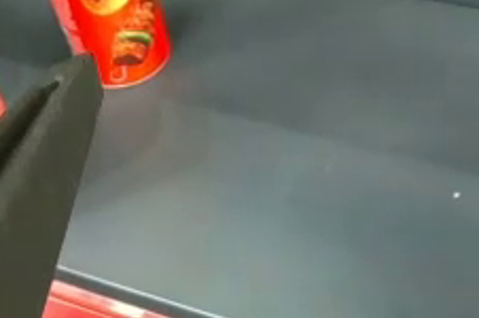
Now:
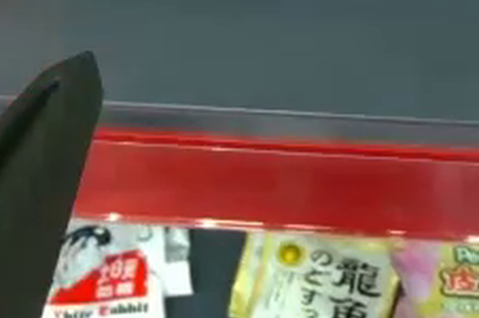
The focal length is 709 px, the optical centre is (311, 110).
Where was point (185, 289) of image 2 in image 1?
out of view
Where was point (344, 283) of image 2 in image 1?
out of view
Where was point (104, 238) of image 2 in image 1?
out of view
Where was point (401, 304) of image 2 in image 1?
out of view
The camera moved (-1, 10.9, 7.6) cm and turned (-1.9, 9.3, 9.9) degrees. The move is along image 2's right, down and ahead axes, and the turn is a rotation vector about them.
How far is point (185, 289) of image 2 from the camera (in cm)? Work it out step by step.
Same point in image 1: out of view, so can't triangulate
Depth by eye: about 65.5 cm
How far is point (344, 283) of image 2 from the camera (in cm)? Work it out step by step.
Same point in image 1: out of view, so can't triangulate
Depth by eye: about 65.1 cm
